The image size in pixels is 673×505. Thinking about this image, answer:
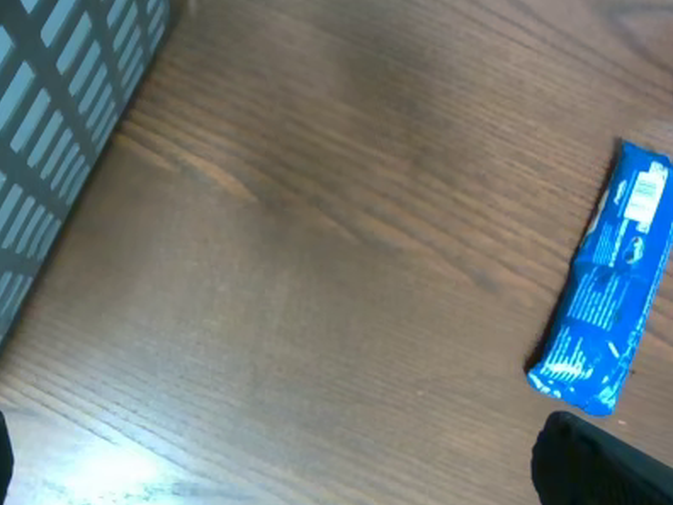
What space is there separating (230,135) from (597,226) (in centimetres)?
26.8

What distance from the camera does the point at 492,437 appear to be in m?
0.39

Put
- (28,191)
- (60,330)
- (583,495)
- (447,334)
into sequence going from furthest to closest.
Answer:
(447,334) → (60,330) → (28,191) → (583,495)

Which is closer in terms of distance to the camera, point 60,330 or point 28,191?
point 28,191

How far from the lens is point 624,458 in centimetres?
8.1

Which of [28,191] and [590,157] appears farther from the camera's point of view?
[590,157]

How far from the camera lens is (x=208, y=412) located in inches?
13.92

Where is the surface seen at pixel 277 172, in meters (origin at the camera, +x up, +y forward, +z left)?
(0.056, 0.387, 0.042)

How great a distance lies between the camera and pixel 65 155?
257mm

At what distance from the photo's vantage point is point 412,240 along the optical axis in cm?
40.0

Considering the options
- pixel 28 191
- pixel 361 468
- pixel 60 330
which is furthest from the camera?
pixel 361 468

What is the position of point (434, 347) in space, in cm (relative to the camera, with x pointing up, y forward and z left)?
(-6.5, 39.1, -6.5)

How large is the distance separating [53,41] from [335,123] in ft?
0.77

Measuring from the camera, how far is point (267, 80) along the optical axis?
0.40 m

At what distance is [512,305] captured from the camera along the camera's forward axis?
0.41m

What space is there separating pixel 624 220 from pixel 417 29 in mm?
202

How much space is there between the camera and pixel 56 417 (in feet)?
1.09

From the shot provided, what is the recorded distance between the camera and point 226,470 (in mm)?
351

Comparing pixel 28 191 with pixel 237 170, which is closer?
pixel 28 191

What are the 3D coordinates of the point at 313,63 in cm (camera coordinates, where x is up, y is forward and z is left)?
(13.9, 40.5, 1.8)

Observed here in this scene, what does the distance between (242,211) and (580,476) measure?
0.31 meters

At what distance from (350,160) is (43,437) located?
27.7cm

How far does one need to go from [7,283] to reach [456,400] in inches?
11.42
